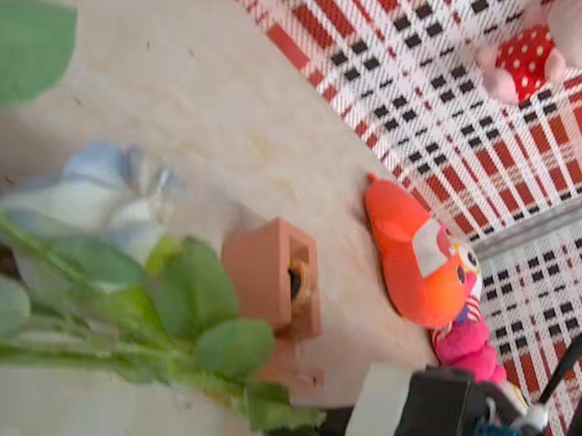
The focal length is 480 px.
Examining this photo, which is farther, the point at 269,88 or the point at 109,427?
the point at 269,88

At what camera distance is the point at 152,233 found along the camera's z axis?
0.742ft

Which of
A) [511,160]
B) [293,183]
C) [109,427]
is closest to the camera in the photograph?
[109,427]

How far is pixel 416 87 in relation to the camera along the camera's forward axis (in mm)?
696

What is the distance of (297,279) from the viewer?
364mm

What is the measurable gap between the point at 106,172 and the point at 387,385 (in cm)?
13.6

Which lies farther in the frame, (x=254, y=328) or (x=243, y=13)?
(x=243, y=13)

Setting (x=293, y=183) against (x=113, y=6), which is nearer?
(x=113, y=6)

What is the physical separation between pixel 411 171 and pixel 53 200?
0.703 metres

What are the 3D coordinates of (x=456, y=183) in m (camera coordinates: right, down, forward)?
(0.304, -0.060, 0.841)

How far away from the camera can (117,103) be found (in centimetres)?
37.9

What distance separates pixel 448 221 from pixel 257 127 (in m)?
0.534

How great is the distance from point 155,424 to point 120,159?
151mm

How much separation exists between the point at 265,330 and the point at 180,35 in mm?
316

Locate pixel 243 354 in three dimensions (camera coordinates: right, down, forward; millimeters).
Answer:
(-18, 59, 238)

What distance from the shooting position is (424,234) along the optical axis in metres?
0.556

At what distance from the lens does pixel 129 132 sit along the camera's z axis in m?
0.376

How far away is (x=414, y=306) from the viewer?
542mm

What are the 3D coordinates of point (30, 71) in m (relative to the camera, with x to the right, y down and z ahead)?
(-0.084, -0.048, 0.198)

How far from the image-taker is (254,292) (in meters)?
0.366

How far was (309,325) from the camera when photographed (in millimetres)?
354

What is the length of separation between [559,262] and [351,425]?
0.828m

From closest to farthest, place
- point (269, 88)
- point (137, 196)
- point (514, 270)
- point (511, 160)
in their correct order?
point (137, 196), point (269, 88), point (511, 160), point (514, 270)
